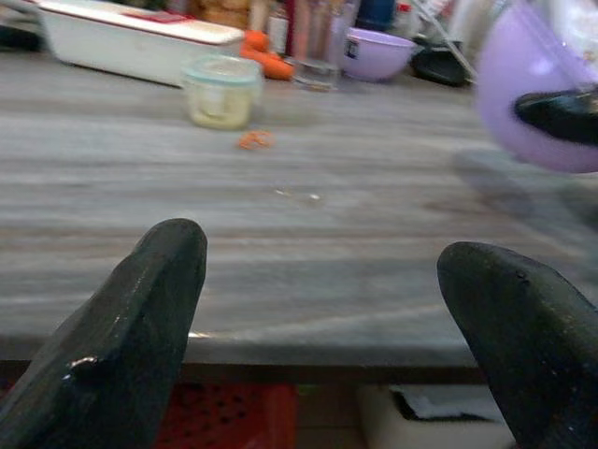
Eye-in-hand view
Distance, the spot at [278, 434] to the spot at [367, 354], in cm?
about 31.3 cm
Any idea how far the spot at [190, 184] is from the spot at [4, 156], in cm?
about 11.9 cm
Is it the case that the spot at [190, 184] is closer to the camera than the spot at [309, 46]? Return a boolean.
true
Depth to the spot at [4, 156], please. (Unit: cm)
about 24.0 cm
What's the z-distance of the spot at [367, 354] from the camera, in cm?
about 16.1 cm
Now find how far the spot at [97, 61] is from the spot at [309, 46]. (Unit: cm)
about 24.5 cm
